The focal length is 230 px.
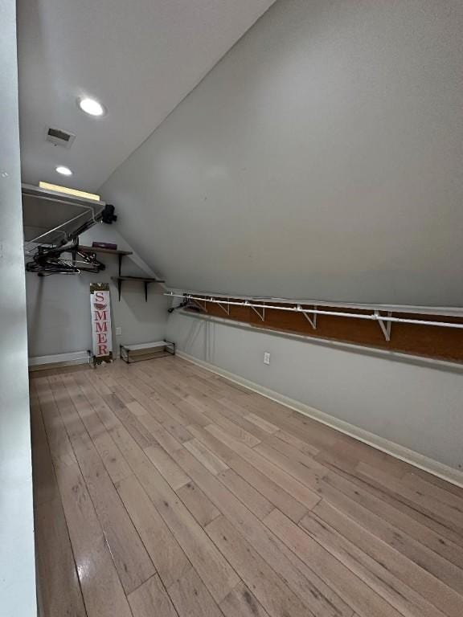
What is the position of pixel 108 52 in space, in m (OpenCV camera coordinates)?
(-0.56, -1.16, 1.06)

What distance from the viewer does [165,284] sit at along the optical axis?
388 cm

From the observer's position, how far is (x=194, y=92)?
124 cm

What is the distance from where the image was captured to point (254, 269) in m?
2.19

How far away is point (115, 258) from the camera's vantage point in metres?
3.45

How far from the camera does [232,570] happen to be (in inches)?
37.9

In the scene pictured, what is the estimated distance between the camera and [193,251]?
2.54 m

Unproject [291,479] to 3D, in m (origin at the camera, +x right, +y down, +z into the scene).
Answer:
(0.37, 1.04, 1.43)

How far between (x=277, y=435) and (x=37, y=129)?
9.12ft

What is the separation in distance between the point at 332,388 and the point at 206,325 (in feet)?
6.17

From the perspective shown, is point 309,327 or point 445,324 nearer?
point 445,324

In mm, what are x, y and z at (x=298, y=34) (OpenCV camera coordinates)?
(259, -1054, 902)

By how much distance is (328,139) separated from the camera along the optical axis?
110cm

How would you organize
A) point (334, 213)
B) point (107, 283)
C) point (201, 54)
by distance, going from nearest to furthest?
point (201, 54), point (334, 213), point (107, 283)

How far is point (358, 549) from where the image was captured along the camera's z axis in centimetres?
106

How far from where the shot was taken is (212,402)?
2.33m

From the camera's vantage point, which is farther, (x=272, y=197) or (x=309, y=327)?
(x=309, y=327)

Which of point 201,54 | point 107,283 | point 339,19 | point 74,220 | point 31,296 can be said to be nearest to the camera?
point 339,19

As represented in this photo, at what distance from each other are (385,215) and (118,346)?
3.63 metres

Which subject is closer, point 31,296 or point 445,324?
point 445,324

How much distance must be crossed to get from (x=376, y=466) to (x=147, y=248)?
128 inches

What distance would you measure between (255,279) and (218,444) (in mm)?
1452

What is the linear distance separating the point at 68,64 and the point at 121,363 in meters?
3.06
